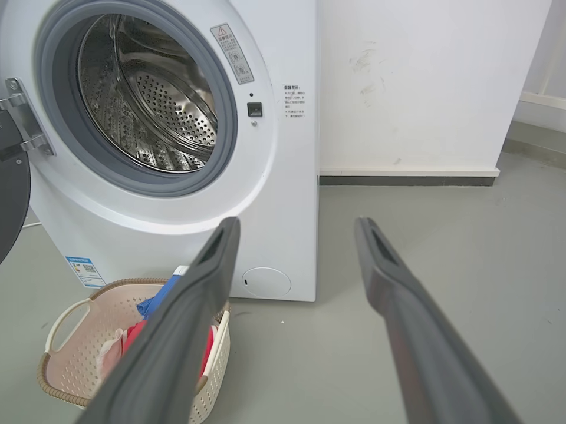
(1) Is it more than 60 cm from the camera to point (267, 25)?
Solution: no
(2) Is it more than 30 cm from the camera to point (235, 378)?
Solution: yes
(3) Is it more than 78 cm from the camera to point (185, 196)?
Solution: no
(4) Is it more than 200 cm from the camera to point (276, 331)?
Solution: no
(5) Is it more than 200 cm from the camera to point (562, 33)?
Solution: no
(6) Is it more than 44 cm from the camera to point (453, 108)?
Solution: yes
